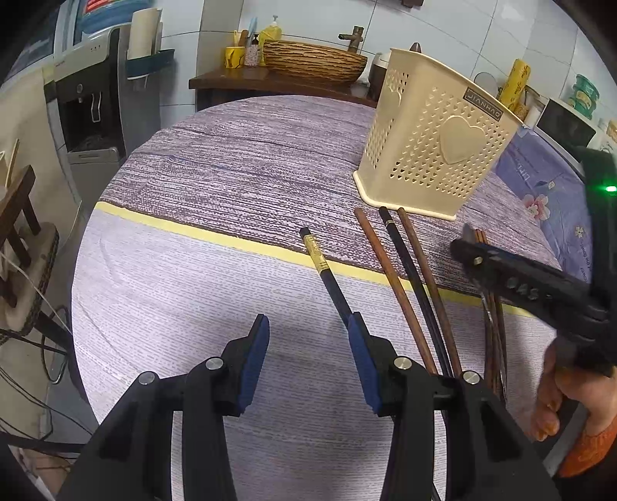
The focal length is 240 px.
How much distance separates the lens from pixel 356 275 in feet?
0.559

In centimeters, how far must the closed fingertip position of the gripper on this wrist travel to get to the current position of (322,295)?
2.8

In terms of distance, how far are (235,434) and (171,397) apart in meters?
0.058

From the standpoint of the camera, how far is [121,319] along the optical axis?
0.112 meters

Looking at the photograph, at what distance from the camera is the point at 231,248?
0.163 metres

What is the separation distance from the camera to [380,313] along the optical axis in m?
0.154

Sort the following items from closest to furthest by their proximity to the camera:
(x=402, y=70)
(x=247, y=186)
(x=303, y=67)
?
(x=402, y=70), (x=247, y=186), (x=303, y=67)

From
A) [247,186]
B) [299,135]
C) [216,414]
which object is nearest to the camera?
[216,414]

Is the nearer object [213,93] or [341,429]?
[341,429]

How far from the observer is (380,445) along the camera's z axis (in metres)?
0.099

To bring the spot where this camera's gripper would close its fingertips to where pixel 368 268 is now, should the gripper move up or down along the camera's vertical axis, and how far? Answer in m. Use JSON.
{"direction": "up", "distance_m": 0.027}

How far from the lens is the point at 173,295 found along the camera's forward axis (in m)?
0.132

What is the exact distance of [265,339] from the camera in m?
0.108

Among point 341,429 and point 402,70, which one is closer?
point 341,429

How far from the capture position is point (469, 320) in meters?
0.163

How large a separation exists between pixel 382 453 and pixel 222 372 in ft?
0.343

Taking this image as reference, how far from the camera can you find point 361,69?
61.4 cm

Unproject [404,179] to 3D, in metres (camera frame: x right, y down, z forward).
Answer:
(0.091, -0.075, 0.203)

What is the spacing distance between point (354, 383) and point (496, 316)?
164 millimetres

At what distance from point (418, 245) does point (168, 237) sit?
210 millimetres

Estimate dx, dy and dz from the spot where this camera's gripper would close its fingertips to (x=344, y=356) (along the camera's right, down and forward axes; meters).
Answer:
(0.021, 0.023, 0.001)

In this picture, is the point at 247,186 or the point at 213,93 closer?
the point at 247,186

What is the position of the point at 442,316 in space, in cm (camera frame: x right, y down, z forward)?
(10.3, 4.4, 15.8)

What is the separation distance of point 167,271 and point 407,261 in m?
0.183

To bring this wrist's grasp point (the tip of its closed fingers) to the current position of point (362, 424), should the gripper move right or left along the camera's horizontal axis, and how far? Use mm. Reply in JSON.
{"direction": "right", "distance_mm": 30}

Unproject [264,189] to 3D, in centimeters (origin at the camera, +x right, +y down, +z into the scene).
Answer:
(-4.1, -6.5, 21.1)

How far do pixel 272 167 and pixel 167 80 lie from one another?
0.806 m
